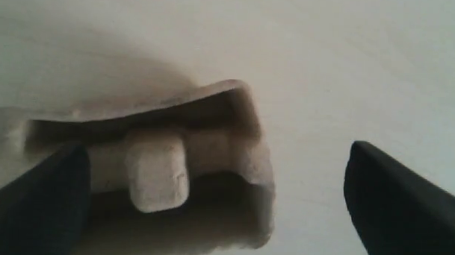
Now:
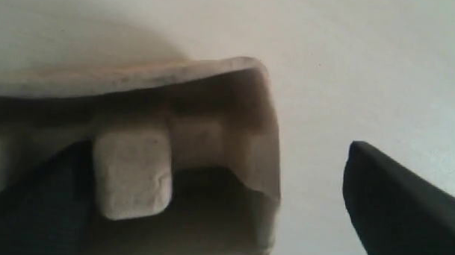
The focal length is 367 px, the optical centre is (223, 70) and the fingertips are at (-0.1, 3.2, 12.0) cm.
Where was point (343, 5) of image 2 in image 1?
[342, 39]
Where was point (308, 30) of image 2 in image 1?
[312, 61]
